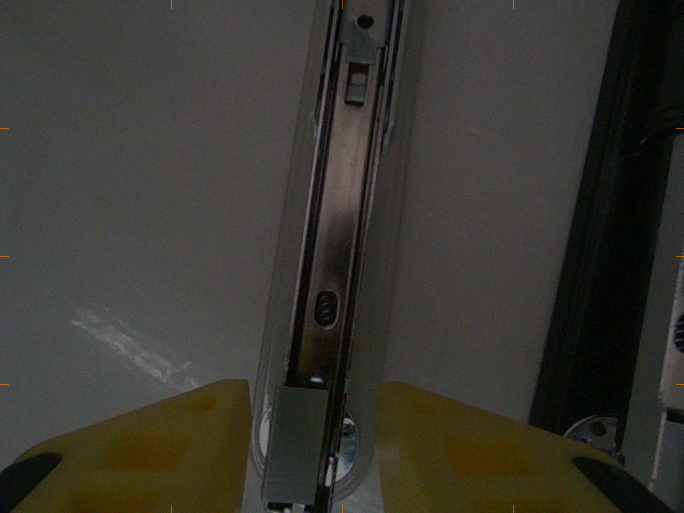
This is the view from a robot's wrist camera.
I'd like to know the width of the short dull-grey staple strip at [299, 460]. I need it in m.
0.012 m
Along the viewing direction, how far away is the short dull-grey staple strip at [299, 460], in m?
0.112 m
